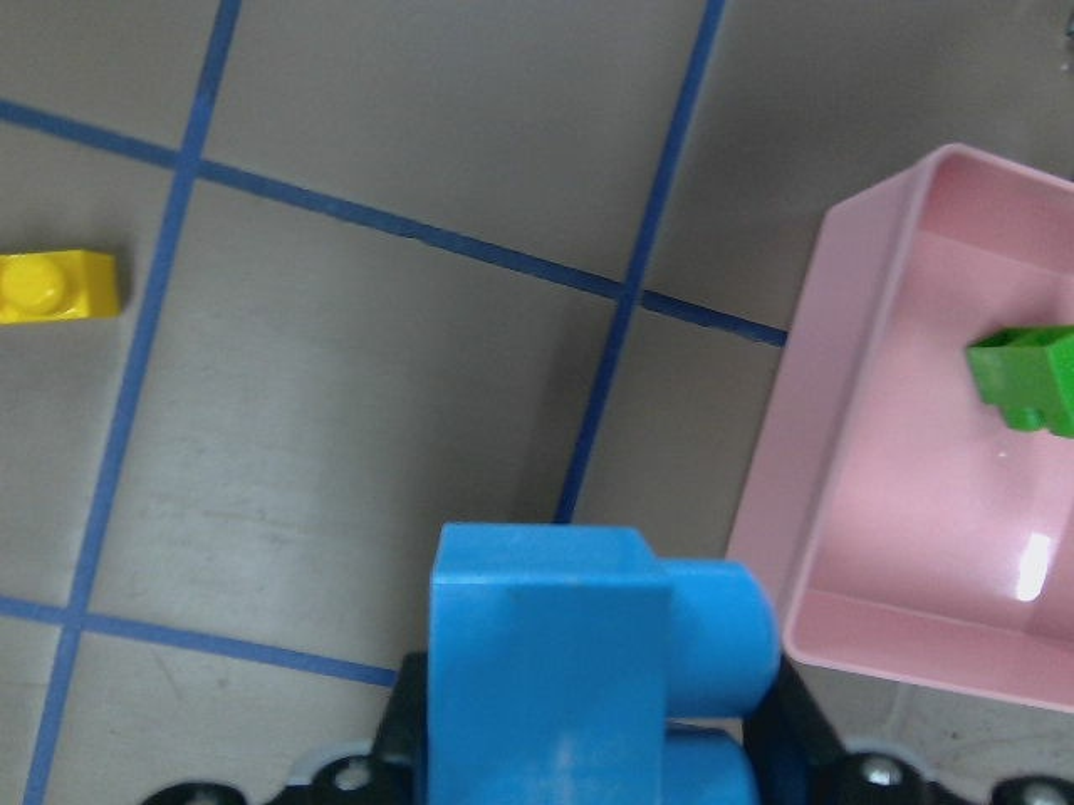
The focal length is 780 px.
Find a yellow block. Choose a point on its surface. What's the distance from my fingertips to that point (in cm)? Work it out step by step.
Where the fingertips would meet: at (601, 684), depth ≈ 16.0 cm
Yellow block: at (51, 285), depth ≈ 34.0 cm
Forward = object depth - fingertip depth = 34.0 - 16.0 = 18.0 cm
Right of the fingertips ≈ -22.7 cm
Down from the fingertips ≈ -11.0 cm
Total distance = sqrt(forward^2 + right^2 + down^2) = sqrt(18.0^2 + (-22.7)^2 + (-11.0)^2) = 31.0 cm
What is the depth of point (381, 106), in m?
0.405
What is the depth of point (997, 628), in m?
0.486
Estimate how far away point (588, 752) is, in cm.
11.9
